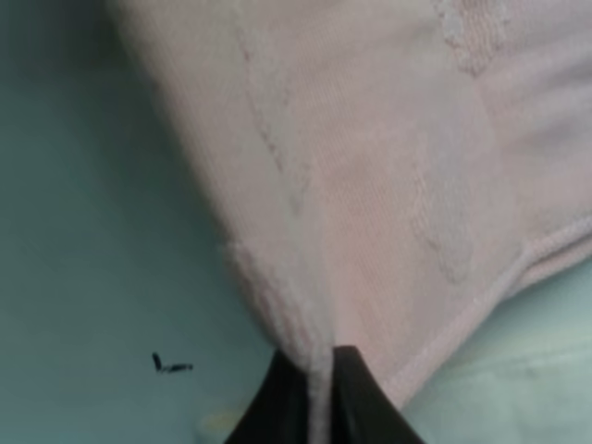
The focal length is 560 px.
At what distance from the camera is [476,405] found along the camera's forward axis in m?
0.199

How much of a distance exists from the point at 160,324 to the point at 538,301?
0.425 ft

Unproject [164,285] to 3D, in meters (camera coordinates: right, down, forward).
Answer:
(-0.043, 0.020, 0.186)

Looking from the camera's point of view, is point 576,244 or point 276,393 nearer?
point 276,393

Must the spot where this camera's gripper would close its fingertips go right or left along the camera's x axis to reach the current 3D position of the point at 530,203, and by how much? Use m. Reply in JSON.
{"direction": "right", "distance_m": 0.078}

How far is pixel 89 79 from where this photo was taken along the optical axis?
6.71 inches

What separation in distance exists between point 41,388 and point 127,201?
72 mm

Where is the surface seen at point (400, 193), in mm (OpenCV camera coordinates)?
(35, -11, 183)

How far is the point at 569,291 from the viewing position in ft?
0.635

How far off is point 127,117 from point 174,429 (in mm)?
107

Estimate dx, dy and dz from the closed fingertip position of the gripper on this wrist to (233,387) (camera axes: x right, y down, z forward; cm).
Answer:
(-2.6, 2.5, 7.5)

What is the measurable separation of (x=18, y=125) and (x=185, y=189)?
5.4 cm

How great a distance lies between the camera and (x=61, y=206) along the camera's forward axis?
0.179 meters

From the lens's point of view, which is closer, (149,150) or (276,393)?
(276,393)

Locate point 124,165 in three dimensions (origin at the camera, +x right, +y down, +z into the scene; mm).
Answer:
(-54, -19, 177)

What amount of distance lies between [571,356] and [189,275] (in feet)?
0.445

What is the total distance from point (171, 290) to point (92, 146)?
5.2cm

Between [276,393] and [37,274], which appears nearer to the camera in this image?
[276,393]

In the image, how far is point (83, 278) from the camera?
0.184m

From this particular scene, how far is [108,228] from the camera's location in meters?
0.181

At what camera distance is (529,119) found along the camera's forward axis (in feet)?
0.635

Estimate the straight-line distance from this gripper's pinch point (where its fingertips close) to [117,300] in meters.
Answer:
0.092

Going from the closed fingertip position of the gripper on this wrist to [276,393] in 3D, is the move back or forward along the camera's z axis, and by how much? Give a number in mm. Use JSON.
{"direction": "back", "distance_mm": 33}

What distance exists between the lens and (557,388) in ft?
0.317

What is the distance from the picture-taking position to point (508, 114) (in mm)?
193
